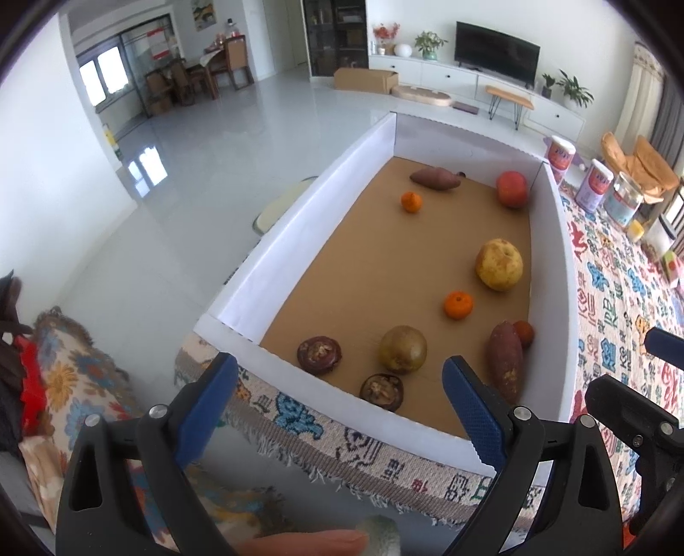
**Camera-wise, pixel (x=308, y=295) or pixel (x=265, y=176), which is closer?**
Pixel (x=308, y=295)

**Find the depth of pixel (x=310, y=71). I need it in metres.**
2.48 m

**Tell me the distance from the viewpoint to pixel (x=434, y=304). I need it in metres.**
0.30 m

